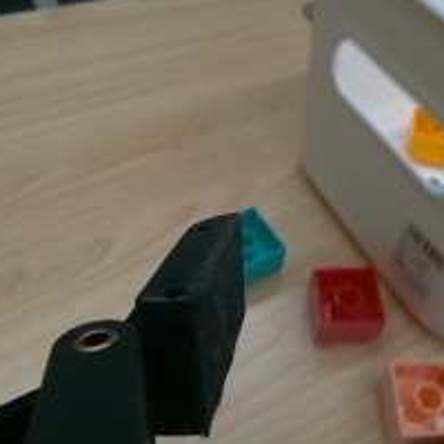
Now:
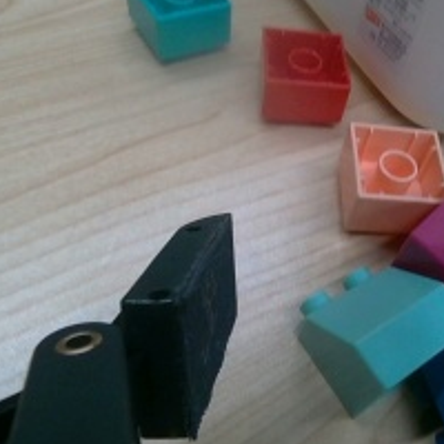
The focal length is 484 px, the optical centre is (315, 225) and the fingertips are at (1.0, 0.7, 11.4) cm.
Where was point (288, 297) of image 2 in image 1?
out of view
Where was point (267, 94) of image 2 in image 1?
[319, 328]
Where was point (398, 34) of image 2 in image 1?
[422, 283]
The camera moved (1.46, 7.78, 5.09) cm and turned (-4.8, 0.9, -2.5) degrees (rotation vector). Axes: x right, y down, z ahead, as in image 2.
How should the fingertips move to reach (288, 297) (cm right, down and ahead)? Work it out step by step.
In image 1: out of view, so can't triangulate
Estimated depth ≈ 15.2 cm
Right of the camera = (x - centre x) * depth / focal length = (288 - 315) * 15.2 / 484 = -0.8 cm
Down from the camera = (y - centre y) * depth / focal length = (297 - 225) * 15.2 / 484 = 2.3 cm
Offset = (right, down, depth) - fingertips = (-0.8, 2.3, 15.2) - (1.0, 0.7, 11.4) = (-1.8, 1.6, 3.8) cm
Between the fingers? no
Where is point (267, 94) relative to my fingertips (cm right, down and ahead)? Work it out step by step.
In image 1: (319, 328)
Lens distortion: small
Without the rotation = (319, 328) rotated by (4.8, -0.9, 2.5) degrees = (308, 286)
Disparity in y = 286 - 94 = 192 px
Pixels from centre = 286 - 225 = 61 px
Depth = (focal length * move down - pixels from centre * move ahead) / disparity = (484 * 7.78 - 61 * 5.09) / 192 = (3765.52 - 310.49) / 192 = 3455.03 / 192 = 18.0 cm
Right of the camera = (x - centre x) * depth / focal length = (267 - 315) * 18.0 / 484 = -1.8 cm
Down from the camera = (y - centre y) * depth / focal length = (94 - 225) * 18.0 / 484 = -4.9 cm
Offset = (right, down, depth) - fingertips = (-1.8, -4.9, 18.0) - (1.0, 0.7, 11.4) = (-2.8, -5.6, 6.6) cm
Between the fingers? no
